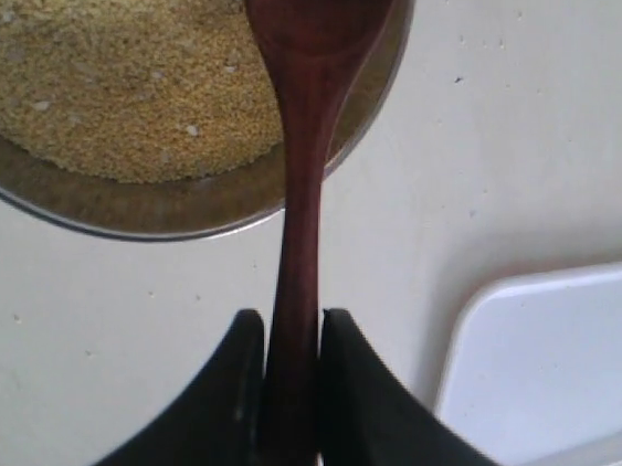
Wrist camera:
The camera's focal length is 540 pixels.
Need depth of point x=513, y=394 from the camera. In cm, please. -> 38.3 cm
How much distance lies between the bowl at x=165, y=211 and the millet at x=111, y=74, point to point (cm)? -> 4.4 cm
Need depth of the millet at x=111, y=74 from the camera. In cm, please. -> 16.1 cm
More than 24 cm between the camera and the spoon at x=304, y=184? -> No
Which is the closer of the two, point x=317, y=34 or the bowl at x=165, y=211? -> Point x=317, y=34
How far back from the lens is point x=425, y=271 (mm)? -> 303 mm
